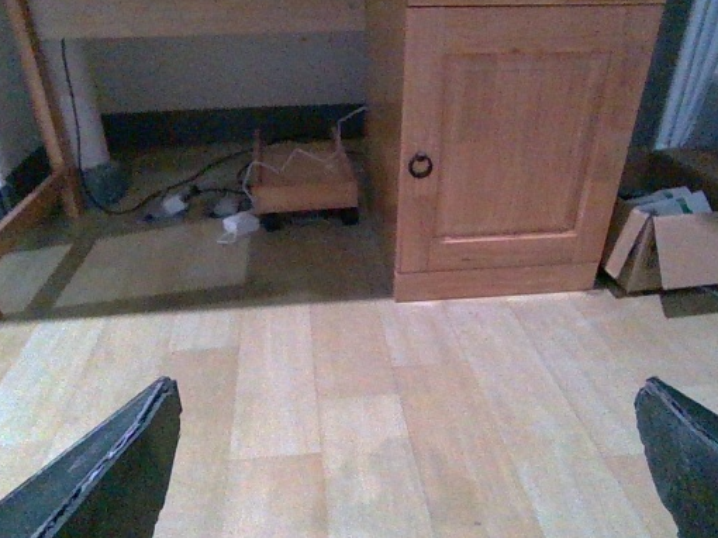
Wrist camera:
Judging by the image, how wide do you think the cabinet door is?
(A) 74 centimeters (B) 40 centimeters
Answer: B
